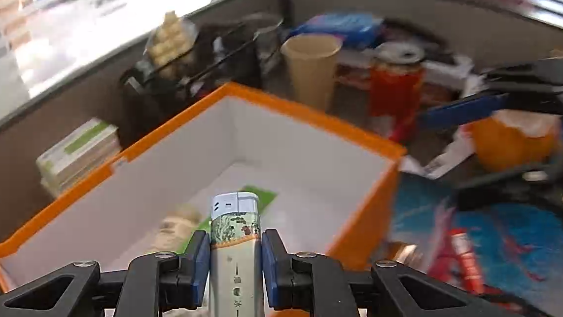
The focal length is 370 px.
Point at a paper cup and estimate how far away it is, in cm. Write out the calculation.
Location: (313, 48)
Opposite edges: (287, 66), (334, 74)
Apparent size = sqrt((334 - 287)^2 + (74 - 66)^2) = 48 px
Actual size ≈ 6.3 cm
Distance = focal length * actual size / apparent size = 370 * 6.3 / 48 = 48.6 cm
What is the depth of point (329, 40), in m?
0.47
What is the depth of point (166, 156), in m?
0.35
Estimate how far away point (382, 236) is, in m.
0.31
